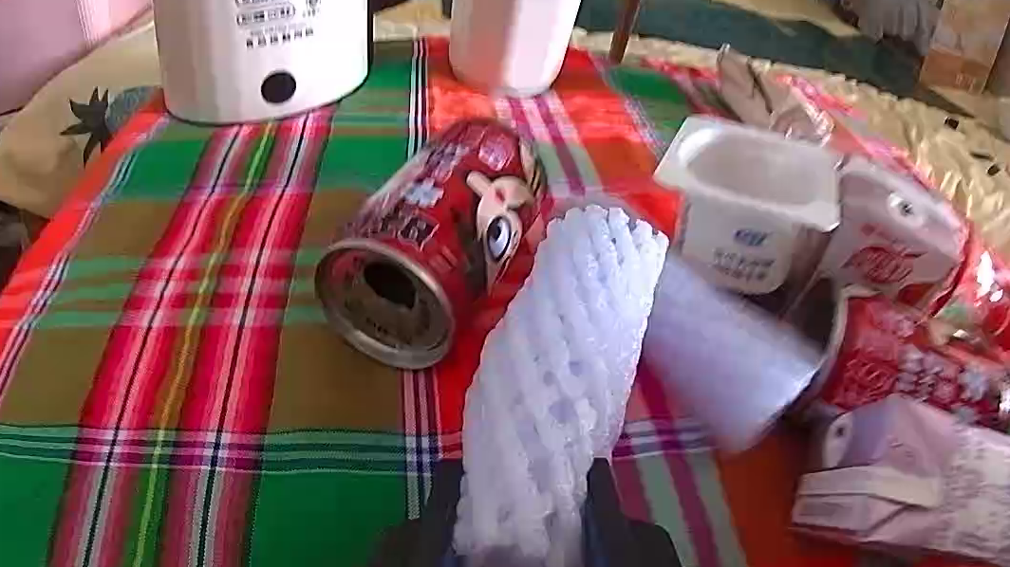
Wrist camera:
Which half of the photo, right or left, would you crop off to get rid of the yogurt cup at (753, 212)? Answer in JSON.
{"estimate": "right"}

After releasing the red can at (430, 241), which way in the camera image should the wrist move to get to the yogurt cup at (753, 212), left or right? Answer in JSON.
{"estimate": "right"}

